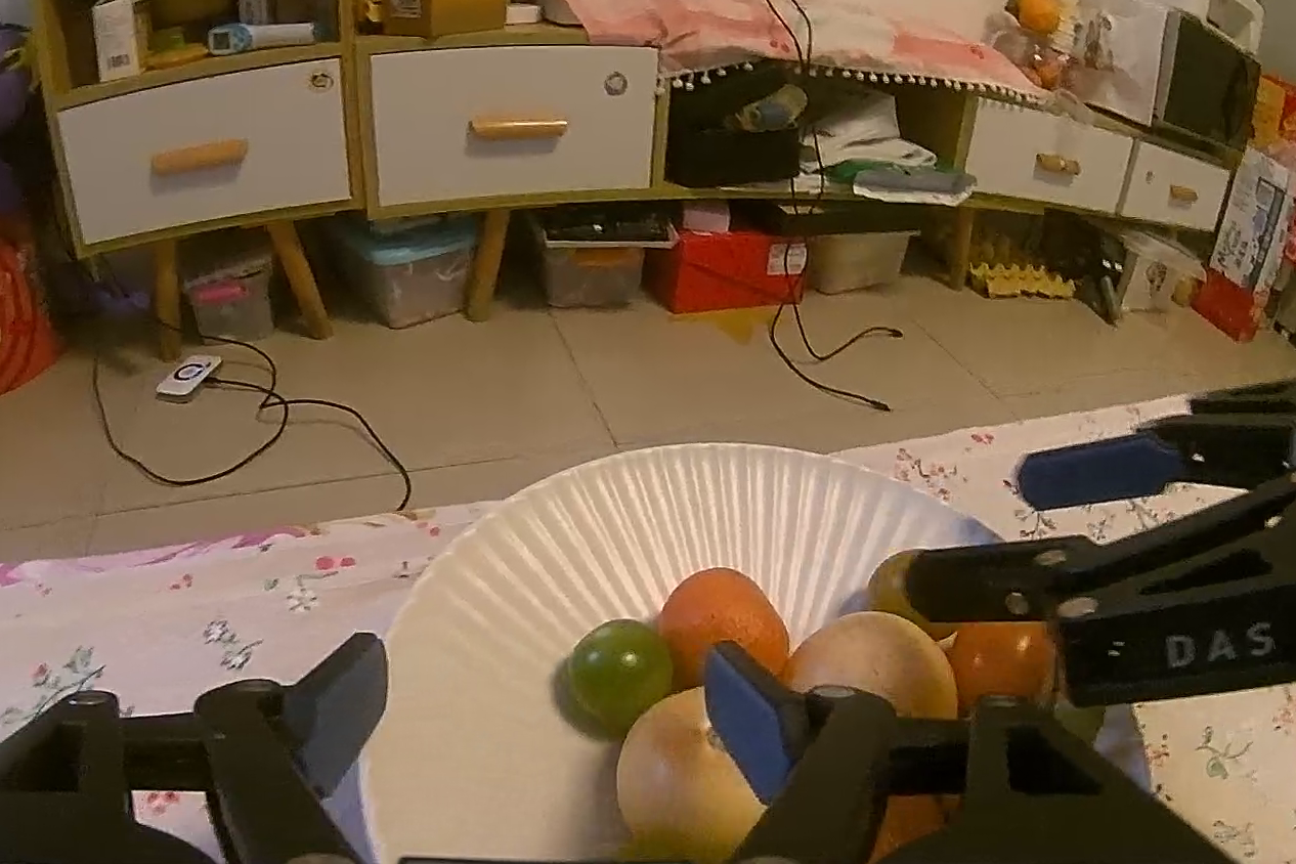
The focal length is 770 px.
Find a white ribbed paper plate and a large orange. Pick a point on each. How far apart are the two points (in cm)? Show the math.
White ribbed paper plate: at (475, 768), depth ≈ 17.2 cm
Large orange: at (714, 606), depth ≈ 19.6 cm
Gap in the image plane ≈ 7.0 cm
Depth gap = 19.6 - 17.2 = 2.4 cm
Distance = sqrt(gap in the image plane^2 + depth gap^2) = sqrt(7.0^2 + 2.4^2) = 7.4 cm
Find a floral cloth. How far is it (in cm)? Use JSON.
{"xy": [157, 624], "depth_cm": 23.3}
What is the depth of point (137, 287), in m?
0.917
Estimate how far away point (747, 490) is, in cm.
24.5
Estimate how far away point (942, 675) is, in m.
0.173
